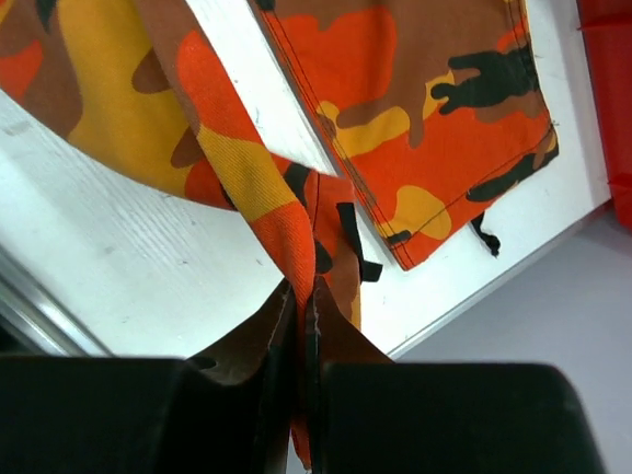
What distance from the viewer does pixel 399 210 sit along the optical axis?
1.127 ft

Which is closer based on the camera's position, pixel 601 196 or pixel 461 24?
pixel 461 24

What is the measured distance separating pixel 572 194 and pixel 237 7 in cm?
33.3

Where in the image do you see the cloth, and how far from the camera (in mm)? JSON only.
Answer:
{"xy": [245, 177], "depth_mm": 132}

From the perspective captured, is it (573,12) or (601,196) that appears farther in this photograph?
(601,196)

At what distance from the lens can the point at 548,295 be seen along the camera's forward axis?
42.4cm

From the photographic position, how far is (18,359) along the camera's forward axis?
0.113 feet

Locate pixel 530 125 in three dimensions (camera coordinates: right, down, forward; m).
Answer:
(0.177, -0.092, 0.348)

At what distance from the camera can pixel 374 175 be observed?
13.13 inches

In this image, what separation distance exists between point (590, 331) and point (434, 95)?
0.250 metres

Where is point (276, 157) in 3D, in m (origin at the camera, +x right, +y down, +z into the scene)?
(-0.028, -0.057, 0.309)

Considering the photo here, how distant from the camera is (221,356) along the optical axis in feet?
0.258

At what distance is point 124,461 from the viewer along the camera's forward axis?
1.15 inches

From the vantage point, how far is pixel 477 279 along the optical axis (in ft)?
1.311

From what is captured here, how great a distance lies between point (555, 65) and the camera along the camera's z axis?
0.347 m

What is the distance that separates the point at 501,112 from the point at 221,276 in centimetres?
25.7

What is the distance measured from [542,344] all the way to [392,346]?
13.7 cm

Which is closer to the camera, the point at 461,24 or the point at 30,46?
the point at 30,46
